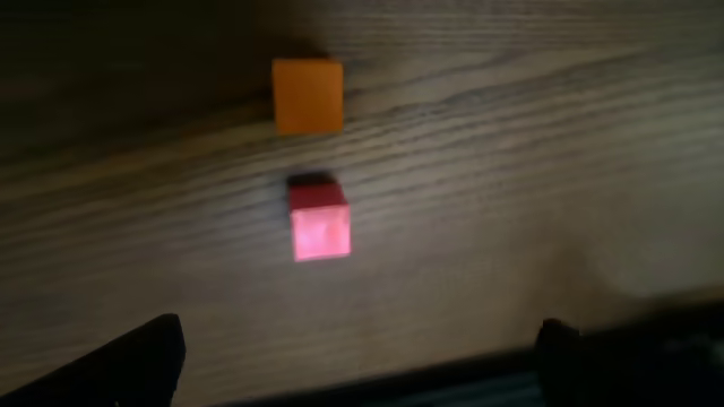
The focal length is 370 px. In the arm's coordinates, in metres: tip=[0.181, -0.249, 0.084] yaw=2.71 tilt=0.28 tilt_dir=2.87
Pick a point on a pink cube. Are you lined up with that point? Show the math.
Pink cube: pixel (320, 231)
Going straight down, the gripper lands at: (319, 222)
Gap right in the picture ≈ -0.001 m
Gap up in the picture ≈ -0.004 m
Picture right, in the arm's axes = (cos(yaw), sin(yaw)) = (cos(2.71), sin(2.71)) = (-0.908, 0.418)
Picture up, in the arm's axes = (-sin(yaw), cos(yaw)) = (-0.418, -0.908)
Move = gap right · picture right + gap up · picture up = -0.001 · (-0.908, 0.418) + (-0.004) · (-0.418, -0.908) = (0.003, 0.003) m
Target = tip + move = (0.181, -0.249) + (0.003, 0.003) = (0.184, -0.246) m
Distance to move = √(0.003² + 0.003²) = 0.004 m
Lined up (within 0.02 m)? 0.004 < 0.02, so yes
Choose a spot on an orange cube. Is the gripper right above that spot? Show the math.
Orange cube: pixel (306, 95)
Going straight down, the gripper lands at: (319, 222)
Gap right in the picture ≈ -0.004 m
Gap up in the picture ≈ 0.053 m
Picture right, in the arm's axes = (cos(yaw), sin(yaw)) = (cos(2.71), sin(2.71)) = (-0.908, 0.418)
Picture up, in the arm's axes = (-sin(yaw), cos(yaw)) = (-0.418, -0.908)
Move = gap right · picture right + gap up · picture up = -0.004 · (-0.908, 0.418) + 0.053 · (-0.418, -0.908) = (-0.019, -0.050) m
Target = tip + move = (0.181, -0.249) + (-0.019, -0.050) = (0.162, -0.299) m
Distance to move = √((-0.019)² + (-0.050)²) = 0.053 m
Lined up (within 0.02 m)? 0.053 ≥ 0.02, so no
